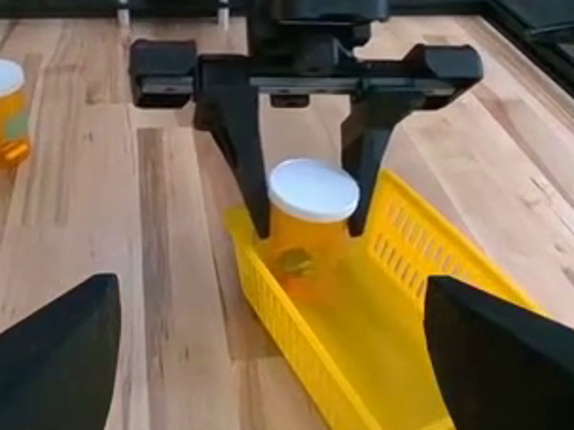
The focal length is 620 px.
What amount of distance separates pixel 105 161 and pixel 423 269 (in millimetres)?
241

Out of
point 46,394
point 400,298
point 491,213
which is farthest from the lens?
point 491,213

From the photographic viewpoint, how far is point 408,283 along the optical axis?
0.37 metres

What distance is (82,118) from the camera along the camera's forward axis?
49.0cm

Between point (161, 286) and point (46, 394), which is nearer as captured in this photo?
point (46, 394)

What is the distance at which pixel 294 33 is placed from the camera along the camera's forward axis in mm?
301

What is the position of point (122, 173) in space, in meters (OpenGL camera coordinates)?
(-0.122, 0.031, -0.441)

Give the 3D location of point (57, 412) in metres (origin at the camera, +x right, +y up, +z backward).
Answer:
(-0.029, -0.025, -0.075)

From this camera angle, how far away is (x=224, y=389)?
315 millimetres

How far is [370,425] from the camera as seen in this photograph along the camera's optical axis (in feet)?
0.84

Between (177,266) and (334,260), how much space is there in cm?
10.6

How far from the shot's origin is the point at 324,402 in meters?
0.30

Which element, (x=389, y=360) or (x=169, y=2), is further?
(x=169, y=2)

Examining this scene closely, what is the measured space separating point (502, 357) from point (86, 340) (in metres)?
0.06

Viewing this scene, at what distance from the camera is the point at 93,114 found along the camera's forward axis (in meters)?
0.50

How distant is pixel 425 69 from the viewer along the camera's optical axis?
0.32 metres

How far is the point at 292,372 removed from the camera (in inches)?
12.94

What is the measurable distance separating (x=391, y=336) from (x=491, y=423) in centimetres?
27.1

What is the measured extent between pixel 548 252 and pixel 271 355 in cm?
21.0

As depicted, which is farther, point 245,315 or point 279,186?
point 245,315

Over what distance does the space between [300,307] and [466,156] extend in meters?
0.23

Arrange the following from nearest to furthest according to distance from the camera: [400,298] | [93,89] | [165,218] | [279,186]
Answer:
1. [279,186]
2. [400,298]
3. [165,218]
4. [93,89]

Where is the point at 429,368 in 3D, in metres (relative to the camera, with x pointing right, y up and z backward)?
(0.074, -0.082, -0.341)
